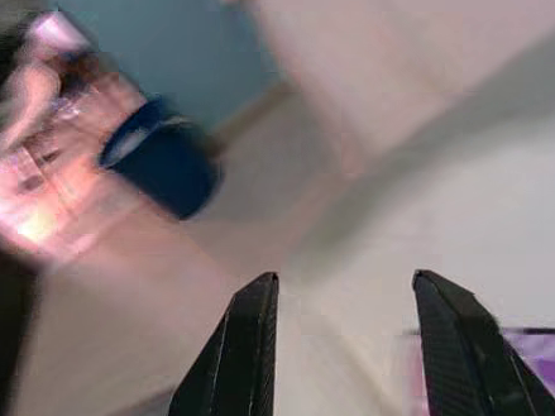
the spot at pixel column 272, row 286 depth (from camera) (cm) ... 9.8
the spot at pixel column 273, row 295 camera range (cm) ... 9.7
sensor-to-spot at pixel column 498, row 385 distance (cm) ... 7.2
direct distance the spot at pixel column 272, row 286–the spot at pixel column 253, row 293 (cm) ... 0.6
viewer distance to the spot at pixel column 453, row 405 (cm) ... 8.0
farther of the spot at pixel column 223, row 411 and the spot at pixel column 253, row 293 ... spot at pixel column 253, row 293
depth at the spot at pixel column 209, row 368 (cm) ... 7.7
